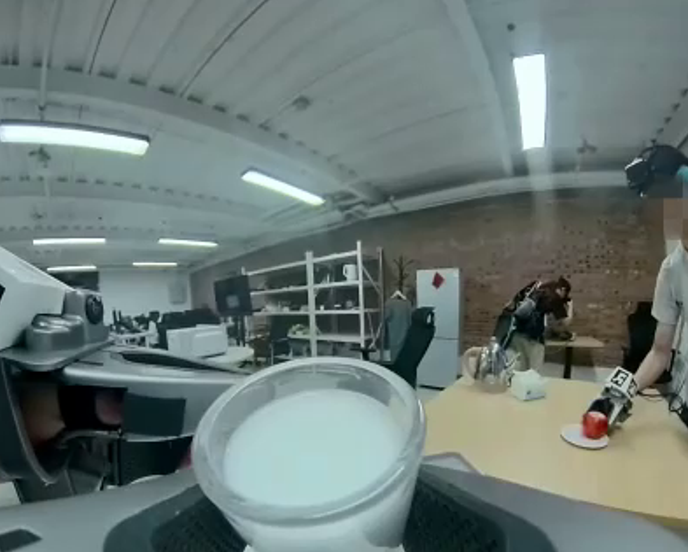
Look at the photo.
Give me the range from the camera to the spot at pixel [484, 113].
2.24 m.
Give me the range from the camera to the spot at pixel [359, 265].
3.67 m.
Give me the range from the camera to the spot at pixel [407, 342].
2.12 m.
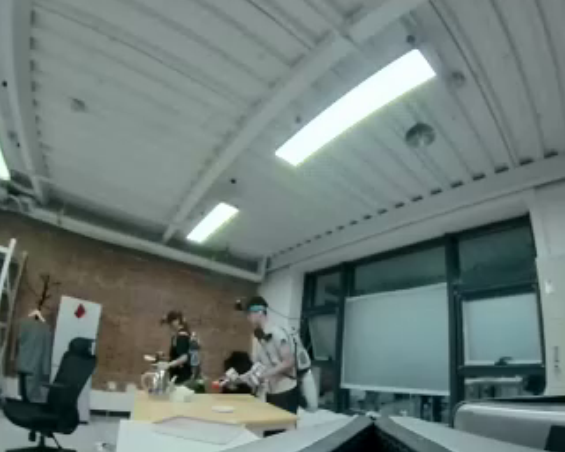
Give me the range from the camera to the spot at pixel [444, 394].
1.97 m.
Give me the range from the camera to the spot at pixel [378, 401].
2.56 m.
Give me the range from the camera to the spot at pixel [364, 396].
2.76 m.
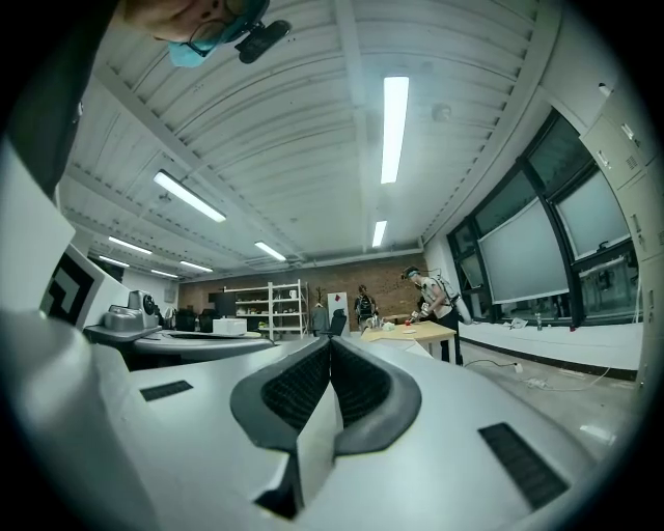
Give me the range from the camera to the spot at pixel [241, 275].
5.53 m.
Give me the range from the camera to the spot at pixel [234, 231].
3.24 m.
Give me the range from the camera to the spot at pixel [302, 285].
4.99 m.
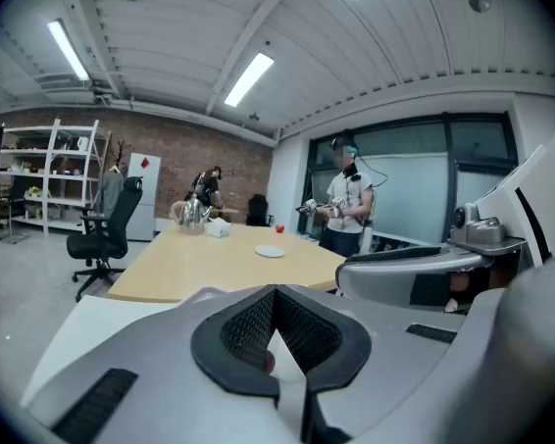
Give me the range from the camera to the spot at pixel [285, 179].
3.30 m.
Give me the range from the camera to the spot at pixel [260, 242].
0.90 m.
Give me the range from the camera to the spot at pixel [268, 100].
2.22 m.
